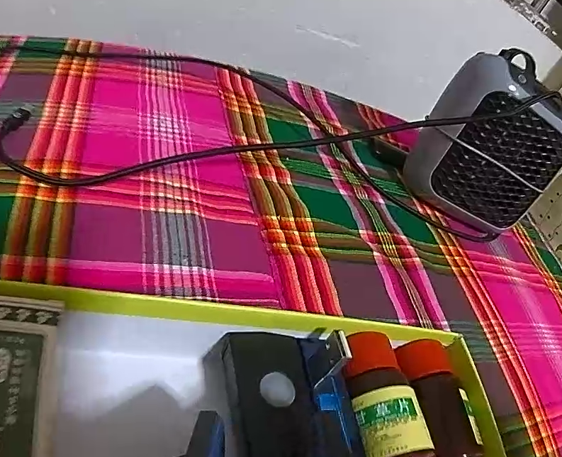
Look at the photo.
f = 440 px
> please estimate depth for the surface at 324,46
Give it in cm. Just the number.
55.7
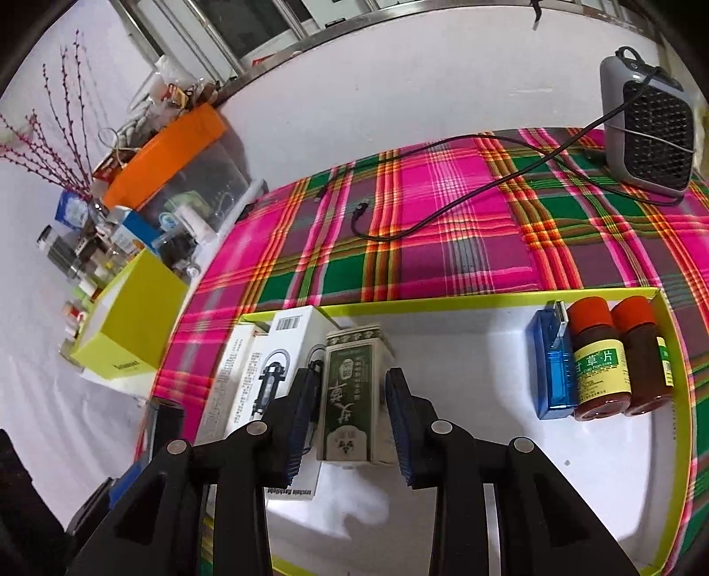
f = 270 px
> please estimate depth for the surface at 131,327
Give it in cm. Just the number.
25.8
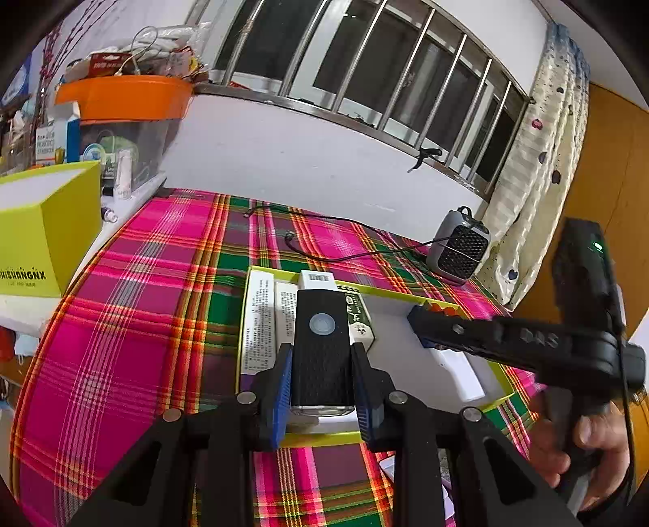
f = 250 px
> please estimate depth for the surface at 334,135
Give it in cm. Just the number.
55.0
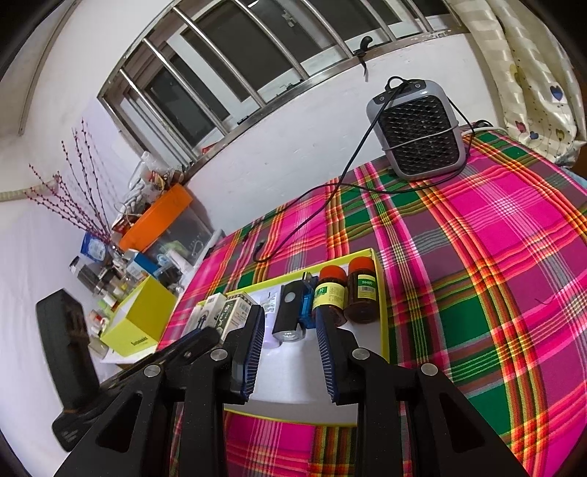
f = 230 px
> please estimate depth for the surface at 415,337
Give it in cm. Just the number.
14.9
